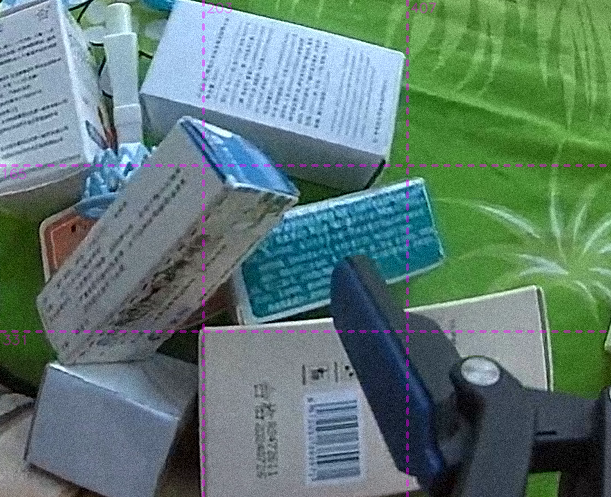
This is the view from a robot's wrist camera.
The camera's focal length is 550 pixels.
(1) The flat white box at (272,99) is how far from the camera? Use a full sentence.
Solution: The distance from the camera to the flat white box at (272,99) is 170 mm.
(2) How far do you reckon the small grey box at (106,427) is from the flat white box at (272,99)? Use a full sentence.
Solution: As the crow flies, the small grey box at (106,427) to the flat white box at (272,99) is 110 mm.
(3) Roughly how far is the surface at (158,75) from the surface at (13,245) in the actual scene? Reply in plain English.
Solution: Straight-line distance, the surface at (158,75) to the surface at (13,245): 87 mm.
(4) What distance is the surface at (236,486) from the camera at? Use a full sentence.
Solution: Relative to the camera, the surface at (236,486) sits at a depth of 132 mm.
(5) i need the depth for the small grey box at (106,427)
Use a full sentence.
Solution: Along the camera's viewing axis, the small grey box at (106,427) is 138 mm out.
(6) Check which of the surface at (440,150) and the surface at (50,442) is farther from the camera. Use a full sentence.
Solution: Ranking the surface at (440,150) and the surface at (50,442) by depth, the farther comes out as the surface at (440,150).
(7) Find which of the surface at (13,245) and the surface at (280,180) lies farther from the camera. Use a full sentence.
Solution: Between the surface at (13,245) and the surface at (280,180), the greater distance from the camera belongs to the surface at (13,245).
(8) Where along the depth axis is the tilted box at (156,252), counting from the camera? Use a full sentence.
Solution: Judging by eye, the tilted box at (156,252) is 125 mm from the camera.
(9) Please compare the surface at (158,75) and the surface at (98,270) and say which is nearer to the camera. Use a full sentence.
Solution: Comparing how far the surface at (158,75) and the surface at (98,270) are from the camera, the nearer is the surface at (98,270).
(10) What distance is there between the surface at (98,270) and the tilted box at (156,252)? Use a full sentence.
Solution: A string stretched from the surface at (98,270) to the tilted box at (156,252) would measure 21 mm.
